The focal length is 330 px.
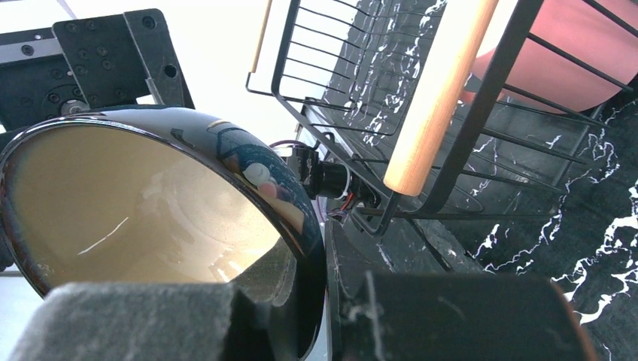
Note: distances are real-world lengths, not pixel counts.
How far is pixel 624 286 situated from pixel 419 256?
20.6 cm

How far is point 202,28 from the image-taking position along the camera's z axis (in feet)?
2.165

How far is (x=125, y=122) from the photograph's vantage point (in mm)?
92

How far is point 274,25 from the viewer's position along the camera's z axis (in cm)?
52.8

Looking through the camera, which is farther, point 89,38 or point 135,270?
point 89,38

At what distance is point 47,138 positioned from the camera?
0.103 metres

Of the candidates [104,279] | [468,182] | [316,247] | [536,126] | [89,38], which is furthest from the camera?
[468,182]

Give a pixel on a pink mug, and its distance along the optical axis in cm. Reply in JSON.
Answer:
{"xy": [572, 53], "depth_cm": 19.3}

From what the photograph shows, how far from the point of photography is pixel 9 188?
108mm

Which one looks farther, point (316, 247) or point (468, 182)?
point (468, 182)

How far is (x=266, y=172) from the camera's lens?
0.355ft

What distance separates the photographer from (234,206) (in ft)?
0.479

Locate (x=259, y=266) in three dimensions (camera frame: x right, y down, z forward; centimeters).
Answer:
(-1.6, 2.3, 9.0)

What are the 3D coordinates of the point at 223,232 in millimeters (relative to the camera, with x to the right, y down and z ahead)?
(-45, 23, 154)

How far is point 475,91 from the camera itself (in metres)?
0.177

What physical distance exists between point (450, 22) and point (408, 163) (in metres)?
0.060

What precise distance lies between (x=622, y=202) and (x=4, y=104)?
1.341 feet

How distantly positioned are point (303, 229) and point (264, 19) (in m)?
0.486
